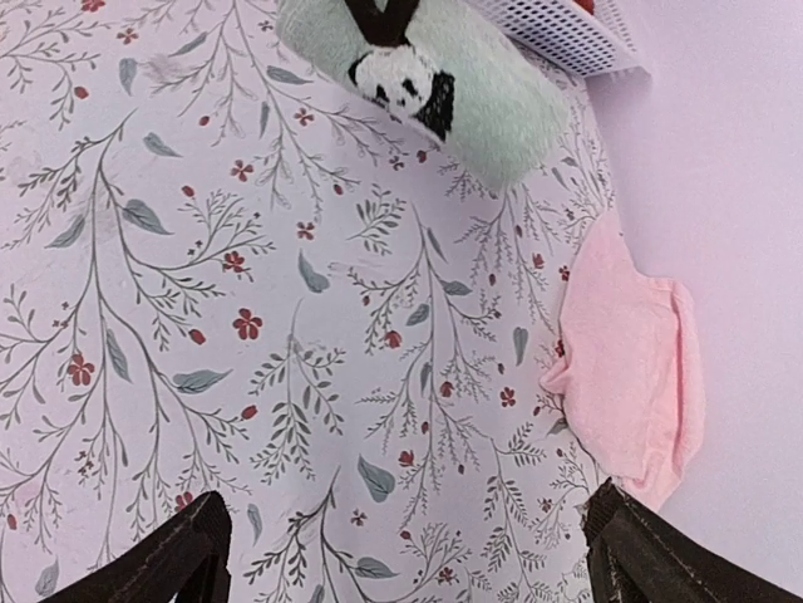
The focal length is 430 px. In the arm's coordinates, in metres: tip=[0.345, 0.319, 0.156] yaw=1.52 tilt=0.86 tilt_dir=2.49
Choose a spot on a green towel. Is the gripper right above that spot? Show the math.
Green towel: pixel (447, 72)
Spot straight below the gripper: (261, 451)
Offset right in the image ~ 0.030 m
Offset up in the image ~ 0.152 m
Image right, in the arm's axes = (cos(yaw), sin(yaw)) = (cos(1.52), sin(1.52)) = (0.051, 0.999)
Image up, in the arm's axes = (-sin(yaw), cos(yaw)) = (-0.999, 0.051)
Move = offset right * image right + offset up * image up = 0.030 * (0.051, 0.999) + 0.152 * (-0.999, 0.051) = (-0.150, 0.038) m
New position = tip + move = (0.345, 0.319) + (-0.150, 0.038) = (0.195, 0.357) m
Distance to move = sqrt((-0.150)**2 + 0.038**2) = 0.155 m
Lined up (within 0.02 m)? 0.155 >= 0.02, so no
